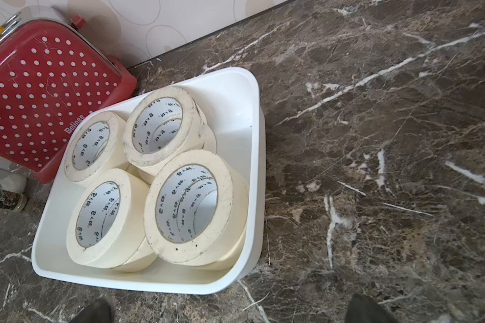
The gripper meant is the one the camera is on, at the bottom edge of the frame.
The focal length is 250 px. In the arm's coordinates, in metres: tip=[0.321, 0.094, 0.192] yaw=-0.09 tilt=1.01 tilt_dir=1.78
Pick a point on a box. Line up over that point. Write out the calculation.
Box: at (148, 285)
Spot straight below the gripper: (311, 307)
Error right in the picture ≈ -0.145 m
Error up in the picture ≈ 0.017 m
Picture right, in the arm's axes = (cos(yaw), sin(yaw)) = (cos(-0.09), sin(-0.09)) = (0.996, -0.090)
Picture up, in the arm's axes = (-sin(yaw), cos(yaw)) = (0.090, 0.996)
Move = error right × picture right + error up × picture up = -0.145 × (0.996, -0.090) + 0.017 × (0.090, 0.996) = (-0.143, 0.030) m
Goal = tip + move = (0.321, 0.094) + (-0.143, 0.030) = (0.178, 0.124) m
Distance to move = √((-0.143)² + 0.030²) = 0.146 m
Lined up to begin with (within 0.02 m)? 0.146 ≥ 0.02, so no
